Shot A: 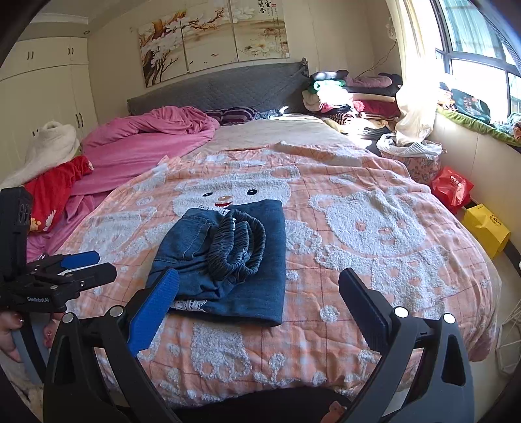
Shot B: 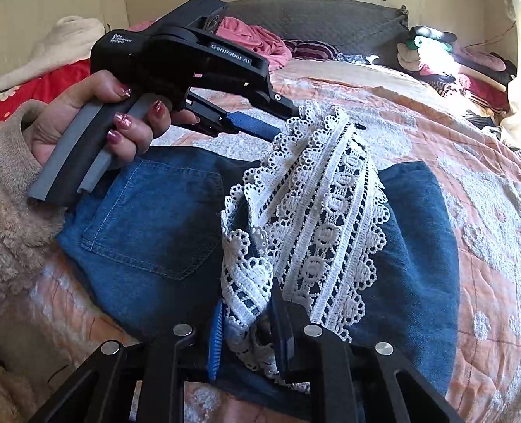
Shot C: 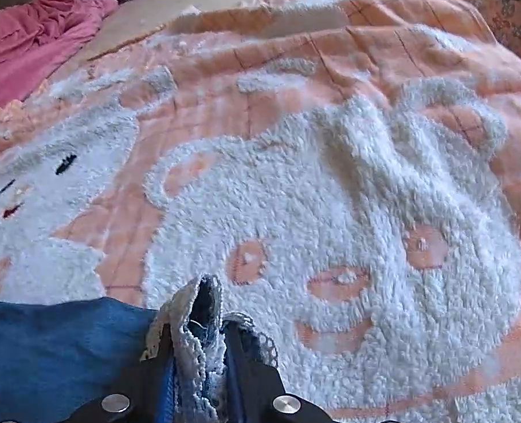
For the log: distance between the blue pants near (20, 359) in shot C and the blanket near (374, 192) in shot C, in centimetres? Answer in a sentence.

Between the blue pants near (20, 359) in shot C and the blanket near (374, 192) in shot C, the distance is 22.2 centimetres.

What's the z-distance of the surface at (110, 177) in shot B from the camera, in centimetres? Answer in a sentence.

The camera's distance to the surface at (110, 177) in shot B comes out to 18.6 centimetres.

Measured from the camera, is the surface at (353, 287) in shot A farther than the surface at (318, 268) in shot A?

no

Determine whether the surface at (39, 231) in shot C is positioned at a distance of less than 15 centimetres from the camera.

no

